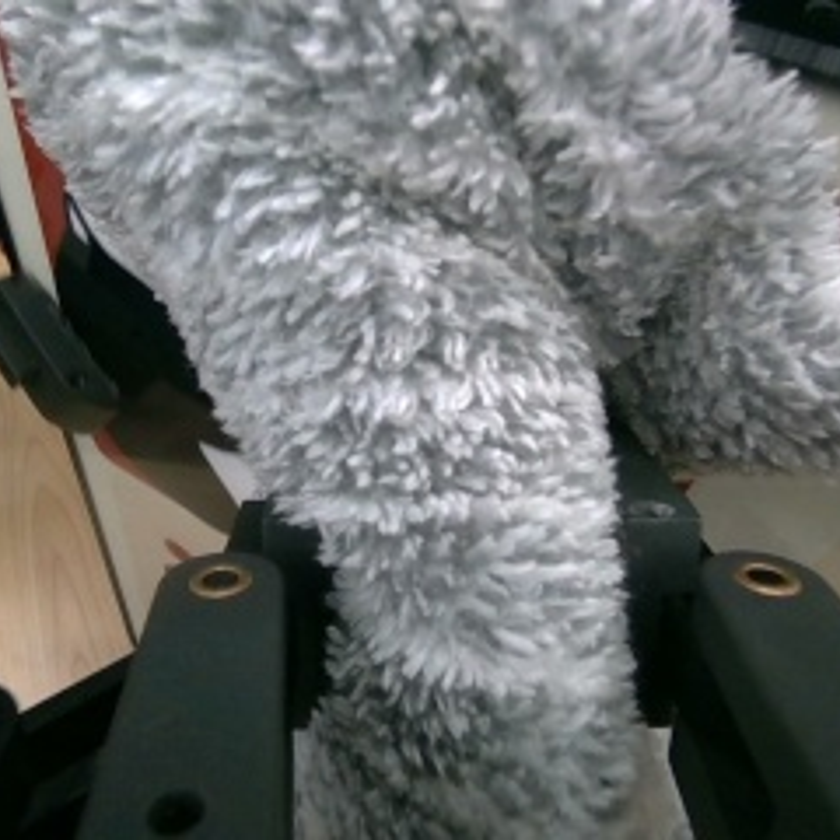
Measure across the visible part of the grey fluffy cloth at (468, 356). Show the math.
Actual size ≈ 6.3 cm
Edges: (242, 442), (838, 216)
Size in pixels = √((838 - 242)² + (442 - 216)²) = 637 px
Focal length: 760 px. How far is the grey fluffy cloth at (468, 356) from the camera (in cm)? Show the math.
Distance from the camera = focal length · actual size / size in pixels = 760 · 6.3 / 637 = 7.5 cm
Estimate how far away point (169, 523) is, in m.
0.231
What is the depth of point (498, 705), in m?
0.072
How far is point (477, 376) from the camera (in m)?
0.071
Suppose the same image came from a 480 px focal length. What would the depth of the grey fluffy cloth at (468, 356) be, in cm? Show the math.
Distance from the camera = focal length · actual size / size in pixels = 480 · 6.3 / 637 = 4.7 cm
